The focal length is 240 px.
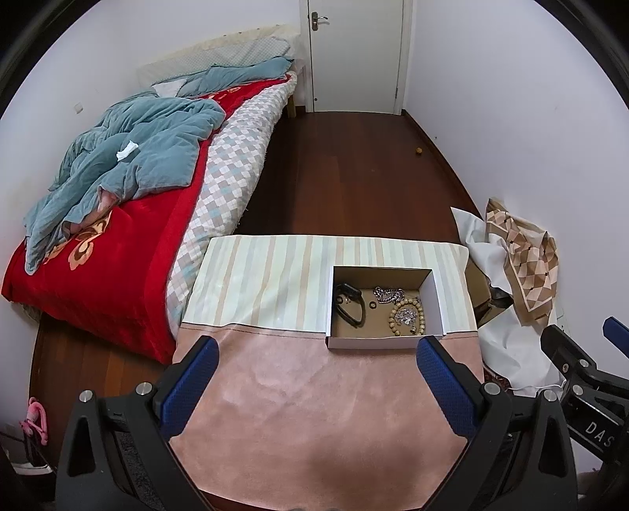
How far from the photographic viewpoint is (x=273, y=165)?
144.1cm

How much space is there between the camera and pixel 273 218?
46.09 inches

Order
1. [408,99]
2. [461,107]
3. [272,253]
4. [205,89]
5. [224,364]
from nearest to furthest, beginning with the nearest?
[224,364], [272,253], [461,107], [205,89], [408,99]

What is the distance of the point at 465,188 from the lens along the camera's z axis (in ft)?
3.871

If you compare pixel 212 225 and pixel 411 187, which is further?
pixel 411 187

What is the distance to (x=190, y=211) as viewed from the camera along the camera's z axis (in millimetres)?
532

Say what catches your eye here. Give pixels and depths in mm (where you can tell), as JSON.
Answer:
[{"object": "pink cloth", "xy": [314, 393], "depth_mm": 345}, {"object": "small dark ring", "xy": [372, 306]}, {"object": "wooden bead bracelet", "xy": [407, 315]}, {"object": "black band", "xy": [349, 304]}, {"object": "silver chain", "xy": [388, 294]}, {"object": "striped cloth", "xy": [267, 286], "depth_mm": 447}]

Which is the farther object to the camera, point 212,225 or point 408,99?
point 408,99

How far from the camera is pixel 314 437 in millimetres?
303

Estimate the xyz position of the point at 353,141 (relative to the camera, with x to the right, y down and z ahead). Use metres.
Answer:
(0.276, -0.937, 1.608)

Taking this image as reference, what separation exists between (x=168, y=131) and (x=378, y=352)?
87.6cm

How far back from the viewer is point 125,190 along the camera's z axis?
55.3 cm

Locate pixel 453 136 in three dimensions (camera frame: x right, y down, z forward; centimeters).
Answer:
(87.8, -83.8, 119.3)

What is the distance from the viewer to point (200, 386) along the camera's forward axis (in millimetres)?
85

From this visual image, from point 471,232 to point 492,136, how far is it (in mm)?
560

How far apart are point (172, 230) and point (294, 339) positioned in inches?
14.28

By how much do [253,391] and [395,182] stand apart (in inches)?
52.54

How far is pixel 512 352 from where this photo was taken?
0.581 meters
